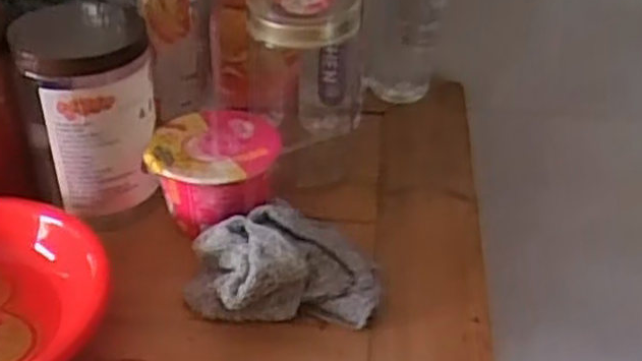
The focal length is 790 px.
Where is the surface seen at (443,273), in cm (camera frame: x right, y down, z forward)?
(9.1, 6.9, 59.0)

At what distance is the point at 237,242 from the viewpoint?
0.55 meters

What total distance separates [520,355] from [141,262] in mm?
644

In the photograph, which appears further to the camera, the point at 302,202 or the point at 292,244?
the point at 302,202

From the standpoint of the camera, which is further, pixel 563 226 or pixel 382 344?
pixel 563 226

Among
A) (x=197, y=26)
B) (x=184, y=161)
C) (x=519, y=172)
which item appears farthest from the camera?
(x=519, y=172)

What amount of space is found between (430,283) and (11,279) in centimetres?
29.8

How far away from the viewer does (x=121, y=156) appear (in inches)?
22.95

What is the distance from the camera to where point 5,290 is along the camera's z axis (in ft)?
1.78

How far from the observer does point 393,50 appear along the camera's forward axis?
2.596ft

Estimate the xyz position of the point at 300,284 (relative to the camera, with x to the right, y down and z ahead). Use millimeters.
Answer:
(-14, 70, 532)

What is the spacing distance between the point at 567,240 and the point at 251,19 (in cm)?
52.6

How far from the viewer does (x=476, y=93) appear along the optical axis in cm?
85.5

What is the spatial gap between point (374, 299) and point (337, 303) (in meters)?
0.03

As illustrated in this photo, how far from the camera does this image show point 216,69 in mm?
716

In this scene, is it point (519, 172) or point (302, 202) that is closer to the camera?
point (302, 202)

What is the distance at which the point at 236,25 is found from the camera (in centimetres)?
72.3

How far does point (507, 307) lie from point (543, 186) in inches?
6.90

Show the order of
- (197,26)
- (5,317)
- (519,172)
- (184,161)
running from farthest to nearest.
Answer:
(519,172) → (197,26) → (184,161) → (5,317)

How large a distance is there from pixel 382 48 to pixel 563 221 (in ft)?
1.04

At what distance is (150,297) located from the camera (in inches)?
21.66

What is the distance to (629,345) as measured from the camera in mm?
1074

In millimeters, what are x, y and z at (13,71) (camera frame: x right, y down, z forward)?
(-222, -78, 570)
